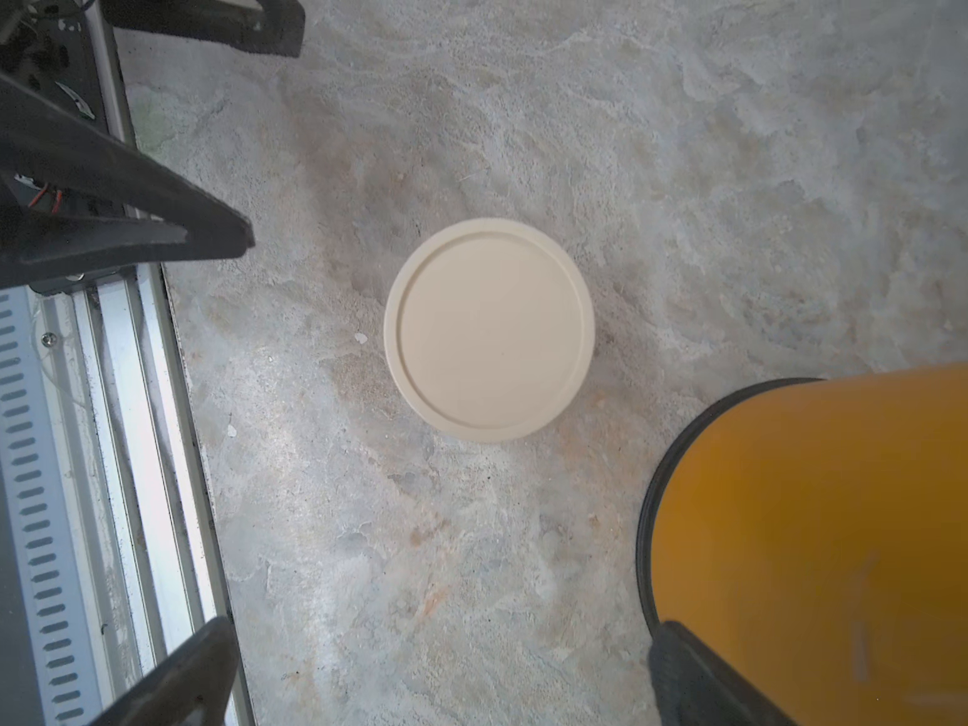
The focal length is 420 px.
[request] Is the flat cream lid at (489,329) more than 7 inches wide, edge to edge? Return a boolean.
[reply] False
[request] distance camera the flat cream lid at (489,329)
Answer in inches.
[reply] Depth: 6.4 inches.
